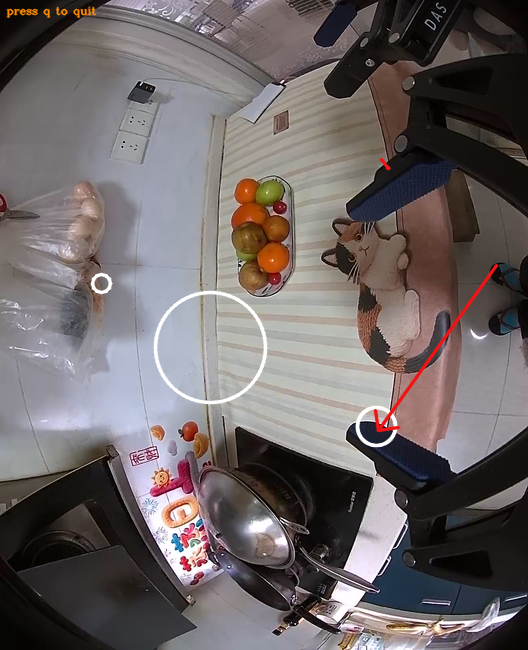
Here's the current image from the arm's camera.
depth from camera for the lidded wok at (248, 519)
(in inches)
15.2

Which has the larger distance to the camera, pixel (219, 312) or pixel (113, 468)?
pixel (219, 312)

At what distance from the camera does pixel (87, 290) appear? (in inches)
13.8

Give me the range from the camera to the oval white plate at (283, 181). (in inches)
18.4

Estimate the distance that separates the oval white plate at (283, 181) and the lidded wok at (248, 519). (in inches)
27.7

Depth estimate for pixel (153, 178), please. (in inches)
19.4

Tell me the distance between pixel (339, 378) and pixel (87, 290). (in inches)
19.5

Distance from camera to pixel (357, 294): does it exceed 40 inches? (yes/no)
no

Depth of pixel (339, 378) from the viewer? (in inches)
17.7

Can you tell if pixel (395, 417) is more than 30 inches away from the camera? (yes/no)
no

